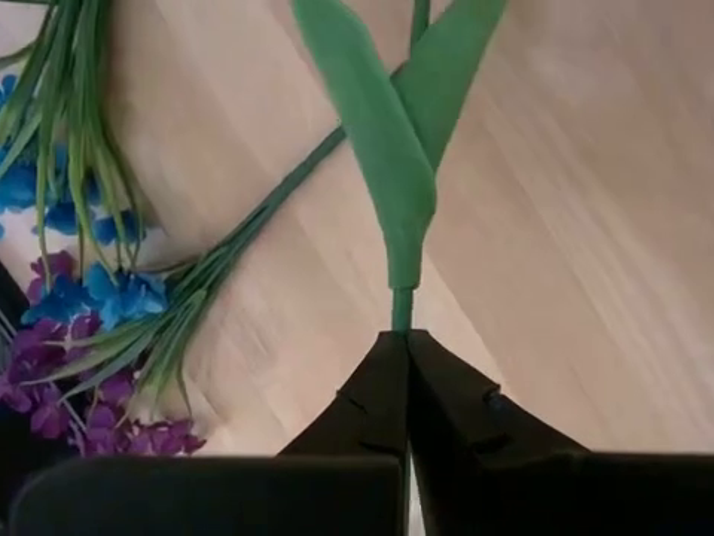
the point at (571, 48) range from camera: 0.148 metres
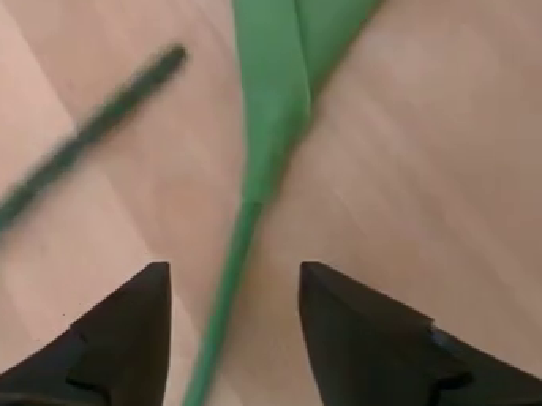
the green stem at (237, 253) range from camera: 0.126 metres
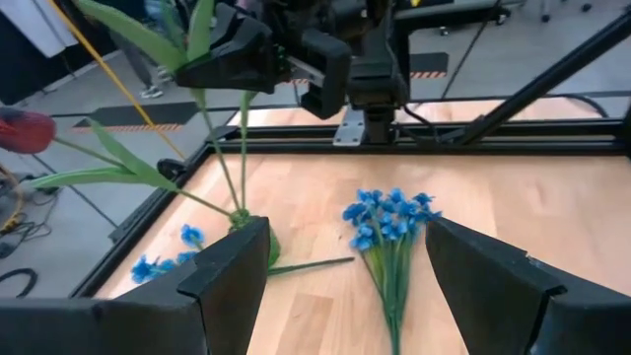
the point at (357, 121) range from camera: 0.629 metres
